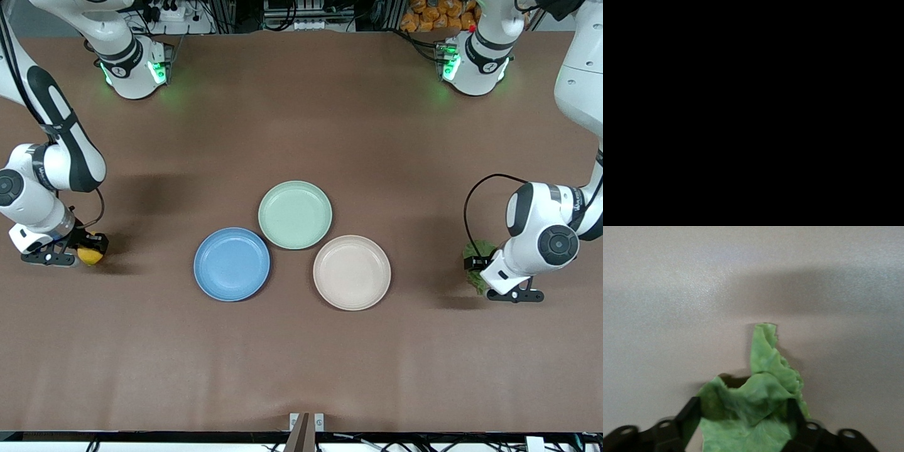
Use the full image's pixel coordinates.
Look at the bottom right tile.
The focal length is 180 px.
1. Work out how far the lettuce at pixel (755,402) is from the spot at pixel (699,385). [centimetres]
5.4 centimetres.
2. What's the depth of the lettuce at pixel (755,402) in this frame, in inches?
5.5 inches.
